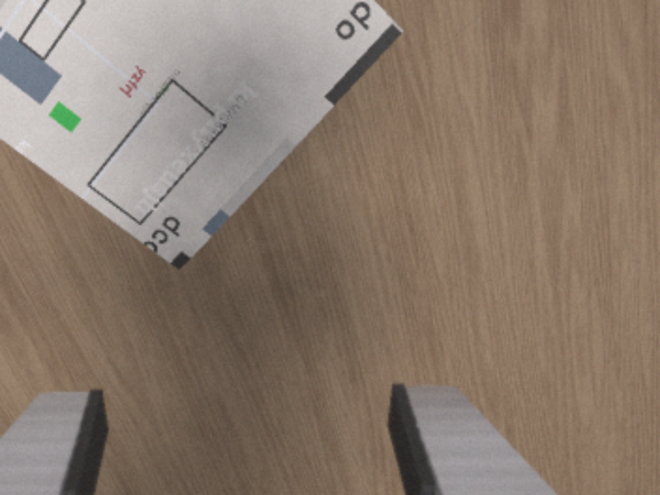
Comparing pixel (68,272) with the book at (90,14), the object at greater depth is pixel (68,272).
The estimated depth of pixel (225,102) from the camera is 27.6 centimetres.
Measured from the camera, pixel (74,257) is 32.7 centimetres away.
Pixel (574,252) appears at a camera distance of 35.3 centimetres.
